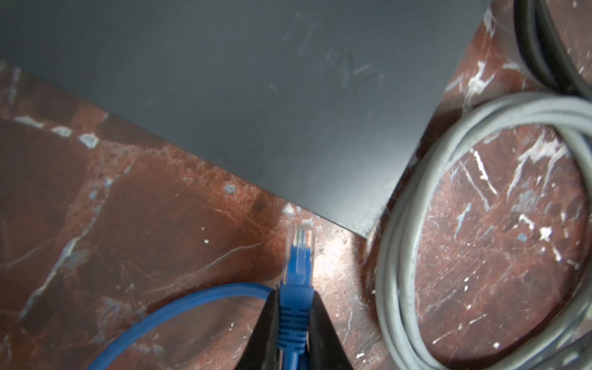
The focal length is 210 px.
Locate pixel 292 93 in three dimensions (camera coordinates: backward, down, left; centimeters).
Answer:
(-7.3, -3.0, 0.1)

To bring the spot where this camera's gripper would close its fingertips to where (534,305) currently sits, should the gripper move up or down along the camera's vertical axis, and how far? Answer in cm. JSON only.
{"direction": "down", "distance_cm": 3.3}

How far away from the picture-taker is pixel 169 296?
0.103 meters

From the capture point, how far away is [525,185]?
0.434ft

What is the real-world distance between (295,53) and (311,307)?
3.44 inches

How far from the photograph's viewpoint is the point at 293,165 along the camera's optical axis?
0.078 m

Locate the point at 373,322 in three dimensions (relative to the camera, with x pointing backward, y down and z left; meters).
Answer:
(-0.129, 0.080, -0.049)

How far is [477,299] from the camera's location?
0.141 m

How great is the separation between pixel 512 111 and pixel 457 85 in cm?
2.7

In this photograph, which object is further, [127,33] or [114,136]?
[114,136]

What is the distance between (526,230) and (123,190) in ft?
0.778

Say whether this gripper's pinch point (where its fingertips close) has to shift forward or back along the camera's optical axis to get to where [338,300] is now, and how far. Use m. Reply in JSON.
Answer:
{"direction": "forward", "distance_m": 0.027}

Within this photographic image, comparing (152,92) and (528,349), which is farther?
(528,349)

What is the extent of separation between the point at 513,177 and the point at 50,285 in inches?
9.96

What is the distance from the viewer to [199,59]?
6.7 centimetres

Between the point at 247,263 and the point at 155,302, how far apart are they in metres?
0.047

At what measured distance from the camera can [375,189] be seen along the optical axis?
85mm

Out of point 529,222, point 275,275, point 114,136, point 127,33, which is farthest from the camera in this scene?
point 529,222

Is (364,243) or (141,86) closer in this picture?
(141,86)

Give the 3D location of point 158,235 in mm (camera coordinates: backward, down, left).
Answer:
(-97, 22, 64)

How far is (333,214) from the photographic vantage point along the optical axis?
0.277 feet

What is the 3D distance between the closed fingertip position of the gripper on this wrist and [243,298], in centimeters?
3.1

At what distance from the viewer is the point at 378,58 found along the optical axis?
7.6 cm

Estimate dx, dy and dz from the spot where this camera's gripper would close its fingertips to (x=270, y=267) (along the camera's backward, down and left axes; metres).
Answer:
(-0.016, -0.010, 0.012)

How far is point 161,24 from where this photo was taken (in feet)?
0.207

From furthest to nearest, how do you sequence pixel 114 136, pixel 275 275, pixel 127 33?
pixel 275 275
pixel 114 136
pixel 127 33
